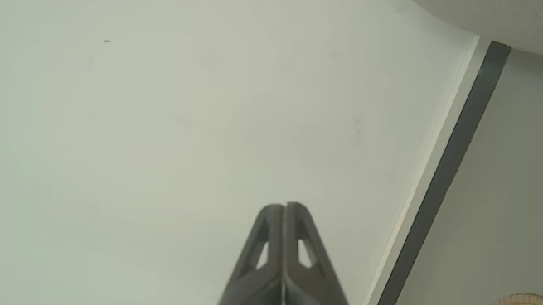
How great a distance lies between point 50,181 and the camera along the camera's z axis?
59.9cm

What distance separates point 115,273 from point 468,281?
0.575 meters

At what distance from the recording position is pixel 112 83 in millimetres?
569

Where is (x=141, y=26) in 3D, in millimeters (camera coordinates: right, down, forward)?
(-165, -159, 553)

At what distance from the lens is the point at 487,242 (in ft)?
1.952

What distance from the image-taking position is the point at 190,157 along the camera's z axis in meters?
0.615

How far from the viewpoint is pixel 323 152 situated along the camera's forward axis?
25.41 inches

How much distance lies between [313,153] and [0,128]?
0.437 m

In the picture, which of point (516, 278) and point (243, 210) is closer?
point (516, 278)

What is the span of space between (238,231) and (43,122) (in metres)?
0.317

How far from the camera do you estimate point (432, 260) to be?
2.310ft

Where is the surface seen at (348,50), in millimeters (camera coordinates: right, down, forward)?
(112, -146, 600)

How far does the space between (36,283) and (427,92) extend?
2.266 feet

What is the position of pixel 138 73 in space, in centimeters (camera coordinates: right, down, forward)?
(-17.7, -10.4, 57.0)

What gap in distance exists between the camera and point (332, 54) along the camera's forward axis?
598mm

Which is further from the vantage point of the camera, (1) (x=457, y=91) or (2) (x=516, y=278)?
(1) (x=457, y=91)

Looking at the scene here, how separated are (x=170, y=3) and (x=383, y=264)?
552 mm

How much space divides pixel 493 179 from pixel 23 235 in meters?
0.727

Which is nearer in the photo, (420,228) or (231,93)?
(231,93)

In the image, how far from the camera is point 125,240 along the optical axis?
2.108 ft

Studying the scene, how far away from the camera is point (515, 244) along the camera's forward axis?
0.545 m
